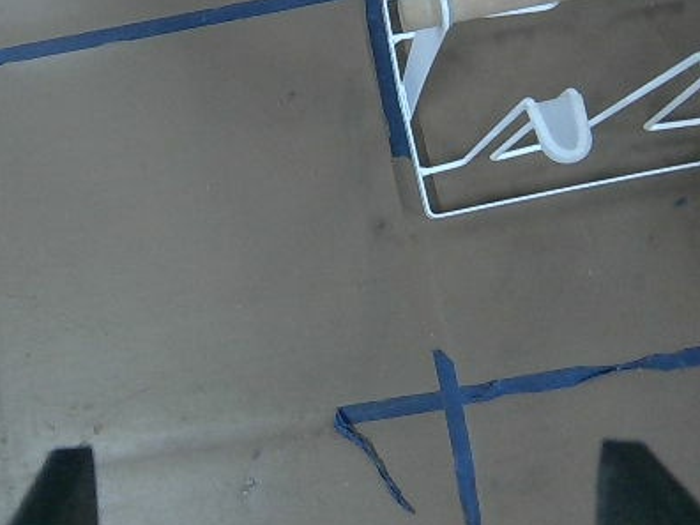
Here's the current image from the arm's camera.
- end effector to the rack at [566, 126] axial: 150 mm
- fingertip-to-rack at [566, 126] lateral offset: 93 mm to the right
- Hand cam up/down from the tool axis for the rack at [566, 126]: Up
